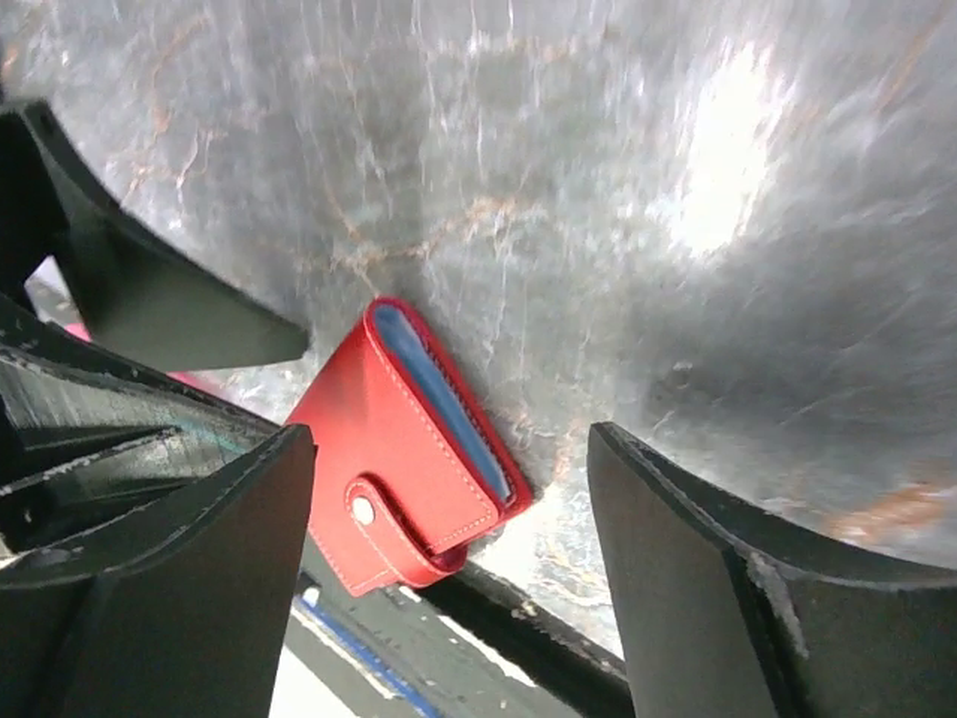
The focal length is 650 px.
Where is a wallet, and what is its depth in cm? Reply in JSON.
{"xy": [420, 485], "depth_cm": 19.8}
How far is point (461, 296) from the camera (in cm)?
18.5
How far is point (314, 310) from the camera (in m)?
0.242
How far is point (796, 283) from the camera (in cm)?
12.1
